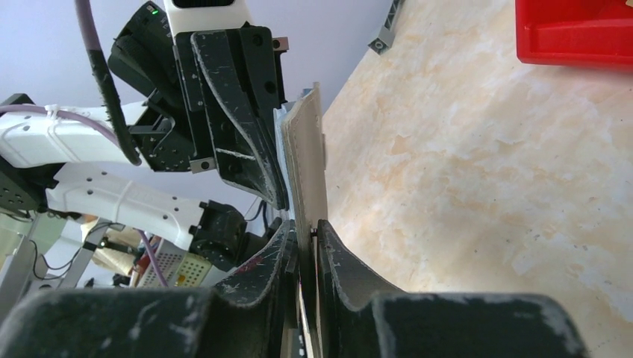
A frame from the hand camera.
Prompt: Lateral shift needed to align the end effector with the red plastic bin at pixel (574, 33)?
Response: Taken left-right from the claw, the red plastic bin is located 176 millimeters right.

Prompt: Tell me the along-axis distance from the gripper's tips to the red plastic bin.
Response: Counting only the direction the gripper points, the red plastic bin is ahead of the jaw tips by 131 millimeters.

